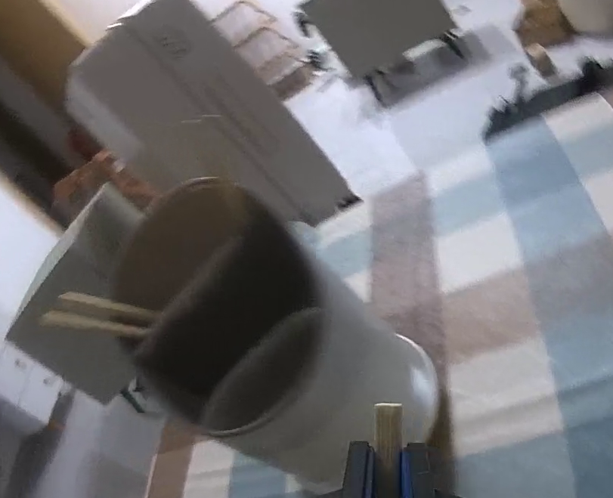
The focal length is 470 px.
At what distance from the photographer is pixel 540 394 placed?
0.731ft

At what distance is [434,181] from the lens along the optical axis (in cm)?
43.0

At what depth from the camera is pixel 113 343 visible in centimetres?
111.3

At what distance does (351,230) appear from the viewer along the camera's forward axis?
1.521 feet

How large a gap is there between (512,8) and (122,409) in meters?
2.129

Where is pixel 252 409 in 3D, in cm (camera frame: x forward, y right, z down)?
(21.1, -2.7, 7.5)

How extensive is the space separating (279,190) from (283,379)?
862mm

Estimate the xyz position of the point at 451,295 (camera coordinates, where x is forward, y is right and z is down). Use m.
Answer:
(0.318, 0.102, 0.032)

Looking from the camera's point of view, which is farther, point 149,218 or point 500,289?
point 500,289

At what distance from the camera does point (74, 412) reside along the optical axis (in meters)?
1.699

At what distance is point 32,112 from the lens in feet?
9.939

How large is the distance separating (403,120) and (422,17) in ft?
1.358

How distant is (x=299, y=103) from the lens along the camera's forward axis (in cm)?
239.3

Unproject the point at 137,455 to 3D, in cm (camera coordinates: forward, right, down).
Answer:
(113.4, -48.5, 53.5)

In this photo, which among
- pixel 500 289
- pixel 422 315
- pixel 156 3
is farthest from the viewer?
pixel 156 3

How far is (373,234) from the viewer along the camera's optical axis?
0.433 m

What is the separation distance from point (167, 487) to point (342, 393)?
279 mm

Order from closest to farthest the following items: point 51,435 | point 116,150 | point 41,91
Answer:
point 116,150, point 51,435, point 41,91

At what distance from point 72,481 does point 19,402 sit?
17.55 inches

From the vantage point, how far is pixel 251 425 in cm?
19.6

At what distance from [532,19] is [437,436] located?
4.965 feet

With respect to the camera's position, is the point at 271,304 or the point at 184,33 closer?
the point at 271,304

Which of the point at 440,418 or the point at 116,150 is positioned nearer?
the point at 440,418
